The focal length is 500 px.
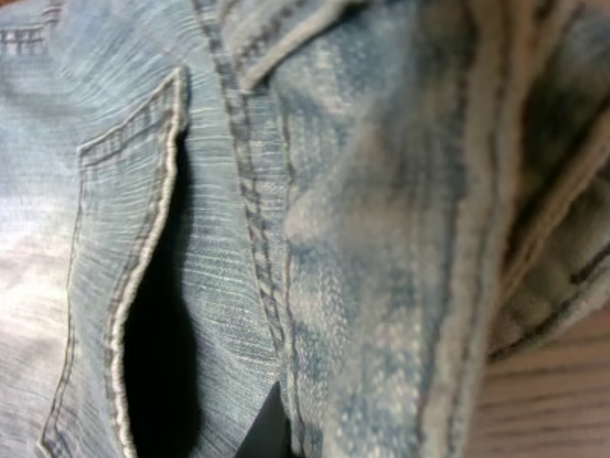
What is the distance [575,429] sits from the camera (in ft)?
0.484

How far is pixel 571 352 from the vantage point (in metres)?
0.145

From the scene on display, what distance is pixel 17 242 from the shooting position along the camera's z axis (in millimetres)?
218

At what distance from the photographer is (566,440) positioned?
0.149 m

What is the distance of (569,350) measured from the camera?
0.145 meters

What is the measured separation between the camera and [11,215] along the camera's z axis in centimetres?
21.8

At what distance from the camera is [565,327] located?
0.143 meters

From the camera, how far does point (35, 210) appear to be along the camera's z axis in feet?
0.700

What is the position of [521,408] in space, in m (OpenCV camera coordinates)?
(0.070, 0.058, 0.154)

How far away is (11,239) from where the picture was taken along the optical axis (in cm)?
21.9

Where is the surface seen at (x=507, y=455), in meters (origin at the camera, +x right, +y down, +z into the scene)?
(0.067, 0.075, 0.159)

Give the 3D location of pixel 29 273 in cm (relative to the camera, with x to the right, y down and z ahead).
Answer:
(-11.6, 1.9, 21.6)

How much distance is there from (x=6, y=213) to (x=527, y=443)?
8.78 inches
